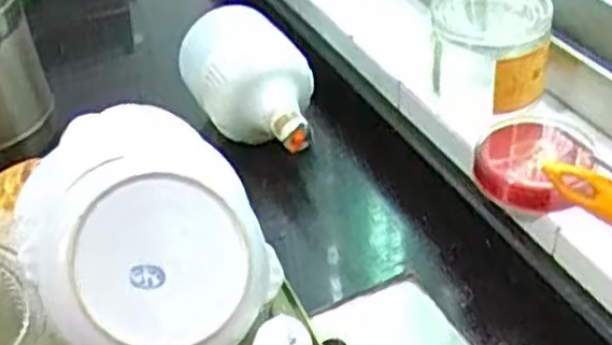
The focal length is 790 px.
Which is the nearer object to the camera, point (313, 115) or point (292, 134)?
point (292, 134)

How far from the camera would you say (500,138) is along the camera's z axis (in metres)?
0.60

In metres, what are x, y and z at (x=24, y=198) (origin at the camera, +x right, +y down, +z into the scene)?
(-0.203, 0.019, 0.559)

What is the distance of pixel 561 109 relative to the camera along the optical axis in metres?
0.61

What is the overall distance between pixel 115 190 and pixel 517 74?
0.29m

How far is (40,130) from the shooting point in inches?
29.03

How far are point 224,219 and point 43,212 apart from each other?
125 millimetres

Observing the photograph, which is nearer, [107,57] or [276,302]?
[276,302]

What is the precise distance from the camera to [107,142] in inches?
22.65

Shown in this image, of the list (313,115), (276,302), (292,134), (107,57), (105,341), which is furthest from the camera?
(107,57)

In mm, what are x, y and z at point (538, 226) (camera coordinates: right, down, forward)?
(154, 36, 538)

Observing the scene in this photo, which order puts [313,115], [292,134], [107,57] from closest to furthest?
[292,134], [313,115], [107,57]

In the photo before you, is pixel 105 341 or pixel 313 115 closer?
pixel 105 341

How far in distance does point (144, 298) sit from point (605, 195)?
28.8 cm

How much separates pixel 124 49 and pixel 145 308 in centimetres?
82.1

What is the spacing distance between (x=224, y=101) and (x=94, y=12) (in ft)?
1.77

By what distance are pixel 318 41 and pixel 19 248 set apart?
0.35 metres

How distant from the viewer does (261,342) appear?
53.9 centimetres

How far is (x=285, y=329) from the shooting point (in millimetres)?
545

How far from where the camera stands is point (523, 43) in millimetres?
556

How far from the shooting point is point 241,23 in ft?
2.34

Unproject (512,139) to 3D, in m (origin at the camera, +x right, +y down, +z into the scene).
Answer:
(0.154, -0.025, 0.600)

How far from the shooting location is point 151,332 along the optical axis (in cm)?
51.5
